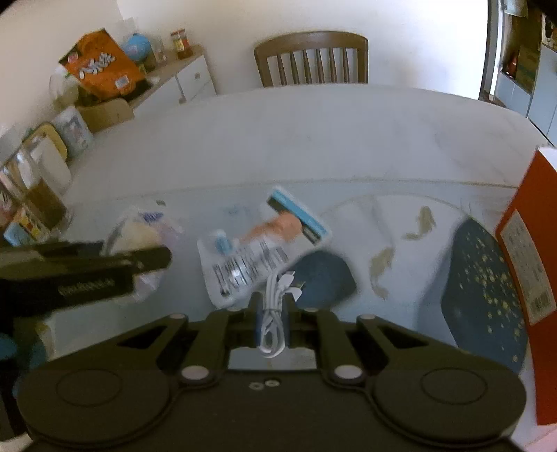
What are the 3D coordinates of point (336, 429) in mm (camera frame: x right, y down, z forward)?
(12, 37, 39)

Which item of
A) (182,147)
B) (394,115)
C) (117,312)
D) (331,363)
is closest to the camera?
(331,363)

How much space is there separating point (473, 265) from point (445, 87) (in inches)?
45.06

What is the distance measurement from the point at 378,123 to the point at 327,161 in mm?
124

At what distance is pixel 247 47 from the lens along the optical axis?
88.4cm

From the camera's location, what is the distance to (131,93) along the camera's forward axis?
56.0 centimetres

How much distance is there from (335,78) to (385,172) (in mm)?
881

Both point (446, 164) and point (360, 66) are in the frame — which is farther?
point (360, 66)

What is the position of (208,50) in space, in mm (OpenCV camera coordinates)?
(-282, -821, 900)

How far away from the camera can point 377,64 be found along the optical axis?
2.813 ft

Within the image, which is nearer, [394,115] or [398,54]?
[394,115]

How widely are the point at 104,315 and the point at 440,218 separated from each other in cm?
35.7

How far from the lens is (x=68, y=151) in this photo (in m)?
0.498

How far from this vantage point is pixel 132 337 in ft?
0.228

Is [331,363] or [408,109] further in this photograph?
[408,109]

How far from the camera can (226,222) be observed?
266mm

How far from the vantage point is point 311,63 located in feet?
2.880

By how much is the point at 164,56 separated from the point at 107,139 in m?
0.691

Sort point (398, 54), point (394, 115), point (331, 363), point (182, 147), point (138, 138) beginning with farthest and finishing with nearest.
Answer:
point (398, 54)
point (138, 138)
point (182, 147)
point (394, 115)
point (331, 363)

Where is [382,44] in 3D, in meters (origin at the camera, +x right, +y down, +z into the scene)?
(0.452, -0.794, 0.779)

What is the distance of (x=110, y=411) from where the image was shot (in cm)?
3.6

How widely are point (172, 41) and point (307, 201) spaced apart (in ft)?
3.641

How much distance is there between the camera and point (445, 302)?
0.566ft
